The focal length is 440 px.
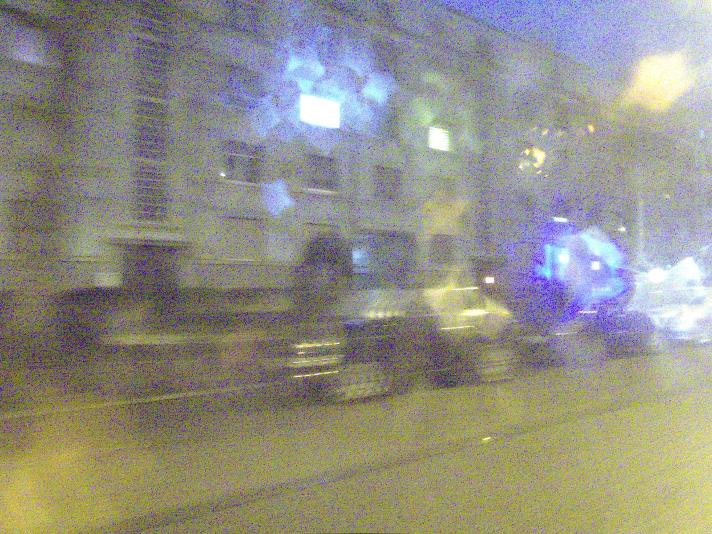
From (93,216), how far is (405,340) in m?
14.0

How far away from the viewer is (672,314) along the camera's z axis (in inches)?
410

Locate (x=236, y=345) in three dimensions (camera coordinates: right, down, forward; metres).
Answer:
(-2.56, 1.63, 9.45)

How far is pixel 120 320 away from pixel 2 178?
28.1ft

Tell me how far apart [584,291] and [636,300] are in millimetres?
1020

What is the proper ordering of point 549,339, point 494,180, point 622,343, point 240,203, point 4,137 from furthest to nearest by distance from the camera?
point 494,180 > point 240,203 > point 4,137 > point 622,343 > point 549,339

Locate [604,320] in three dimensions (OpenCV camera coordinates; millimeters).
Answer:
(4709, 973, 8236)

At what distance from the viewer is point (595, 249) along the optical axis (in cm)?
3098

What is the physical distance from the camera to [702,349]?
914 cm

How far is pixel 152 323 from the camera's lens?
9.85m

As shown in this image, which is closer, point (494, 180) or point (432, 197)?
point (432, 197)

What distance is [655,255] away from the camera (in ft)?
114

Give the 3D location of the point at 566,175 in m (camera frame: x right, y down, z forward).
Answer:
(14.13, -5.85, 29.20)

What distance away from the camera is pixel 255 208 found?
60.2 ft

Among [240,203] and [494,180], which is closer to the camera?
[240,203]

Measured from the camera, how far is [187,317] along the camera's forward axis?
10.5 meters

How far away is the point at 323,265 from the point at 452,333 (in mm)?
7630

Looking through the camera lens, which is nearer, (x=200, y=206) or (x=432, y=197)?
(x=200, y=206)

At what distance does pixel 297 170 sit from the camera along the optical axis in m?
19.4

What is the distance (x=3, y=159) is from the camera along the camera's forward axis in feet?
46.6

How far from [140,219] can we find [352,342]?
1397 centimetres

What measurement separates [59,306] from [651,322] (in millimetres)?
12305

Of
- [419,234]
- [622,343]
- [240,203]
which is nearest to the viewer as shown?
[622,343]
